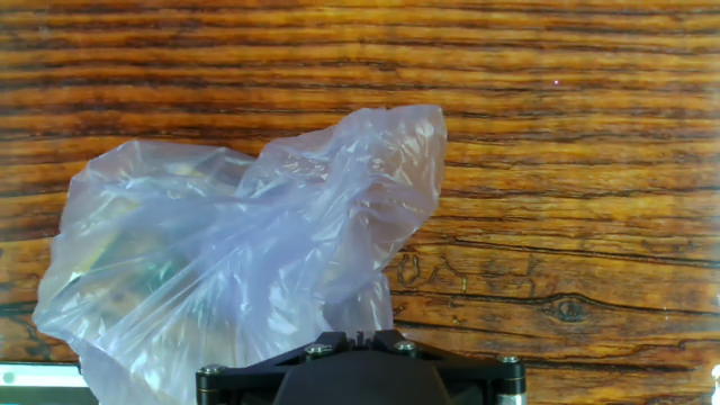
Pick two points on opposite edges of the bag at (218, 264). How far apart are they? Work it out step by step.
True size ≈ 23.0 cm
Edge pixels: (39, 290), (406, 238)
Size in the image = sqrt((406 - 39)^2 + (290 - 238)^2) = 371 px
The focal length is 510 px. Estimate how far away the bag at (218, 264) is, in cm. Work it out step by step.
Distance from the camera = focal length * true size / size in the image = 510 * 23.0 / 371 = 31.6 cm
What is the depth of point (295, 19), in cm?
41.9
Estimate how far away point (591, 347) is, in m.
0.435
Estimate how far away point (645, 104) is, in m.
0.424
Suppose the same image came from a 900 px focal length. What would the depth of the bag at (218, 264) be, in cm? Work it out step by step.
Distance from the camera = focal length * true size / size in the image = 900 * 23.0 / 371 = 55.8 cm
